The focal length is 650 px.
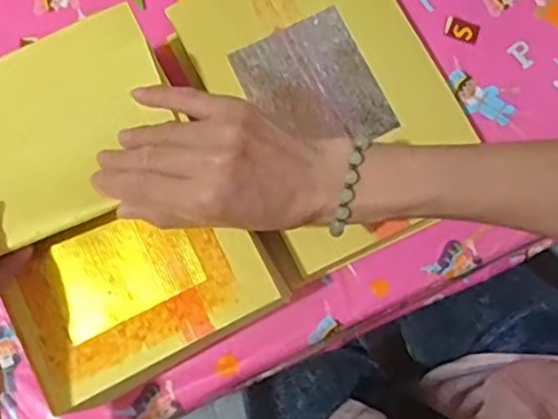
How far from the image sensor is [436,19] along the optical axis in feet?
1.737

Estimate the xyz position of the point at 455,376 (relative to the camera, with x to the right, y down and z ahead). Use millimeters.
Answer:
(157, 149, 578)

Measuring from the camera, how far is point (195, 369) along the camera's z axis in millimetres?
478

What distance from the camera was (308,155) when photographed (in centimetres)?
37.8

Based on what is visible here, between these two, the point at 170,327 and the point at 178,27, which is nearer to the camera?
the point at 170,327

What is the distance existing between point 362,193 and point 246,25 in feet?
0.619

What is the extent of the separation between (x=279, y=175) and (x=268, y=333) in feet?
0.518

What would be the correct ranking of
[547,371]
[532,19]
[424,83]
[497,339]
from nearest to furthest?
1. [547,371]
2. [424,83]
3. [532,19]
4. [497,339]

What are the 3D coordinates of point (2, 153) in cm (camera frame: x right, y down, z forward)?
(-17.4, -3.6, 40.7)

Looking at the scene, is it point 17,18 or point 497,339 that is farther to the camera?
point 497,339

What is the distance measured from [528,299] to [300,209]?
36.0 centimetres

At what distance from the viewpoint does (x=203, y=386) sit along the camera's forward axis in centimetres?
47.6

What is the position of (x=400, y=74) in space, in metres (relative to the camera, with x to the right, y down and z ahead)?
(0.090, -0.100, 0.481)

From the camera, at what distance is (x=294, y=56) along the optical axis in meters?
0.489

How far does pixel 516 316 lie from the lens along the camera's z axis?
62.3 centimetres

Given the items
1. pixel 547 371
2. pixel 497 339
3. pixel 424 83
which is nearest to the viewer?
pixel 547 371

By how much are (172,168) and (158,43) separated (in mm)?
217

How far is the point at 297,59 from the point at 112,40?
0.138 meters

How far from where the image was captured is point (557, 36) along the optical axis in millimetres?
526

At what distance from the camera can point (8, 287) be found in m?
0.397

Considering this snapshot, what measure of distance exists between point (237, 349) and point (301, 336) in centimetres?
4.8

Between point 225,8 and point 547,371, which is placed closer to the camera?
point 547,371

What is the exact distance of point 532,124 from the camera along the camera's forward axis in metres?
0.505
